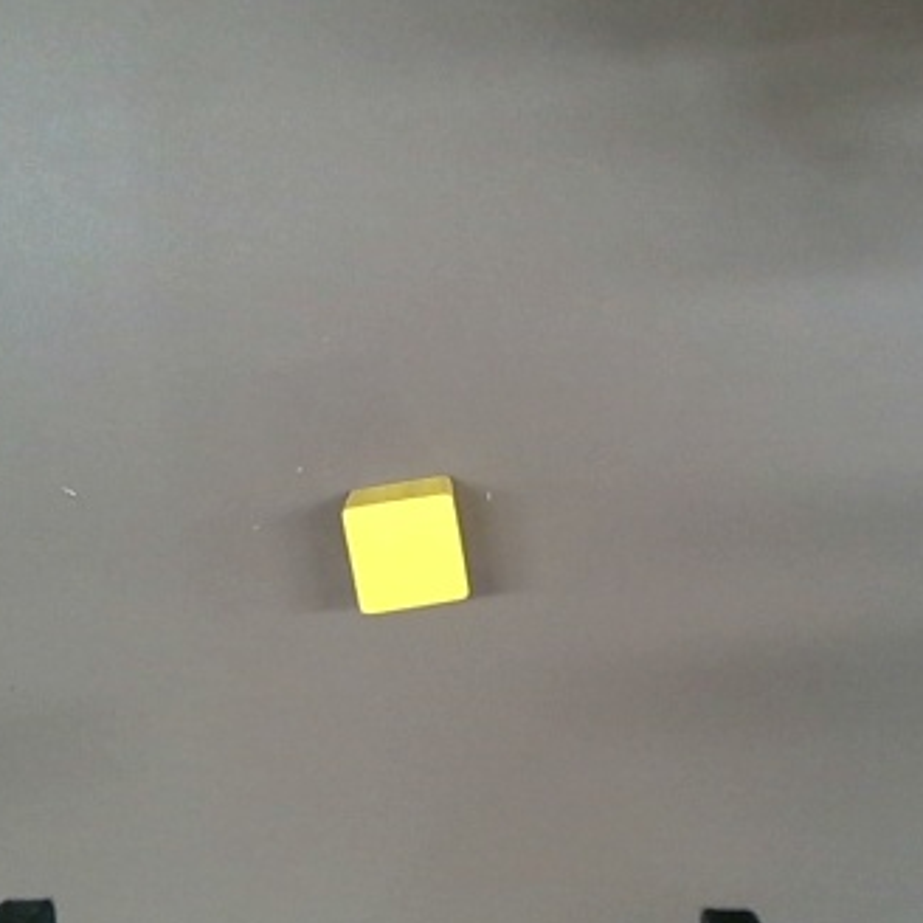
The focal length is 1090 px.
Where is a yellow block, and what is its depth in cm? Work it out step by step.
Position in the image: (406, 550)
Edges: (395, 486), (414, 605)
Span in the image = √((414 − 395)² + (605 − 486)²) = 121 px
Real span ≈ 5.4 cm
Distance from the camera = focal length × real span / span in the image = 1090 × 5.4 / 121 = 48.6 cm
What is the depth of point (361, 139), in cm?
48.9
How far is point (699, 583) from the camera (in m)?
0.542
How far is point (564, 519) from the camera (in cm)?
53.2
